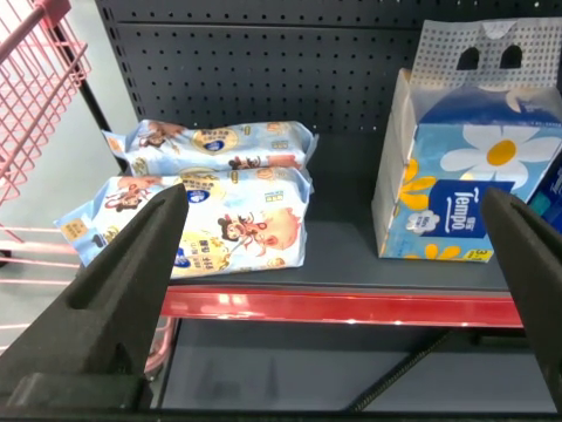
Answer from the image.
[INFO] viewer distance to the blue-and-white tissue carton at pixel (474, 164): 35.1 centimeters
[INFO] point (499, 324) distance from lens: 45.7 centimeters
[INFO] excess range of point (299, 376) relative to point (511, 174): 42.8 centimeters
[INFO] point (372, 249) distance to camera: 48.5 centimeters
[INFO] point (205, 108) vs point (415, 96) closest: point (415, 96)
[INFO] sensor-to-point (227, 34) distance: 53.7 centimeters
